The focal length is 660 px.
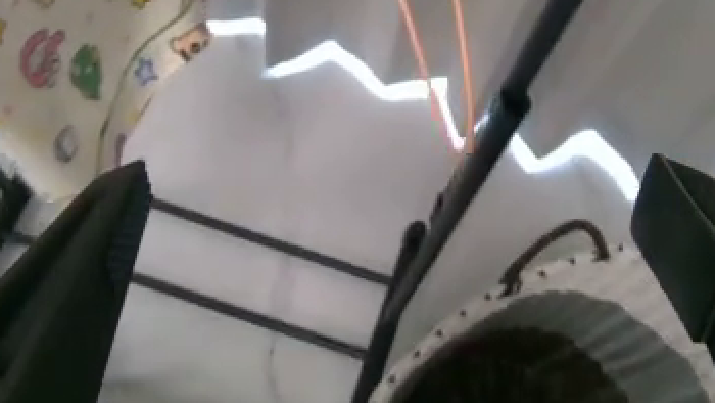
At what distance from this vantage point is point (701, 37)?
117.3cm

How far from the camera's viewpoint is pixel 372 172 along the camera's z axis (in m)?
1.349

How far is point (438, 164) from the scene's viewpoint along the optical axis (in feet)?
4.506

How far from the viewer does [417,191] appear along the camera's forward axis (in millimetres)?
1346

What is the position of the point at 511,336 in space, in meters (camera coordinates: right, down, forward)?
(0.257, 0.223, 1.113)

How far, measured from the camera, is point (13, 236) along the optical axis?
1202mm

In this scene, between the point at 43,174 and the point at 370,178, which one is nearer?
the point at 43,174

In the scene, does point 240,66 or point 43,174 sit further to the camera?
point 240,66

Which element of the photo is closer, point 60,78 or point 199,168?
point 60,78

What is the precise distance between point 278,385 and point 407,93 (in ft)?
2.175

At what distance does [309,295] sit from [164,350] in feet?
0.907

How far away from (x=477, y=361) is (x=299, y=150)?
1.763 feet

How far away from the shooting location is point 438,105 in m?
1.419

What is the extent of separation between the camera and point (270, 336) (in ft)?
3.934

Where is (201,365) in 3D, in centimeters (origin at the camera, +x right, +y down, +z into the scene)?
(-27.6, 28.6, 116.5)

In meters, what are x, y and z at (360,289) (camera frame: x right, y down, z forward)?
(0.005, 0.163, 1.255)

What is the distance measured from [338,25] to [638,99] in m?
0.639

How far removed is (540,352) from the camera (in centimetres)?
114.2

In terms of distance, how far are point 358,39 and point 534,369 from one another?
2.507 feet

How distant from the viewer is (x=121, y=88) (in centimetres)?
57.5

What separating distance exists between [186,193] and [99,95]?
0.759 metres
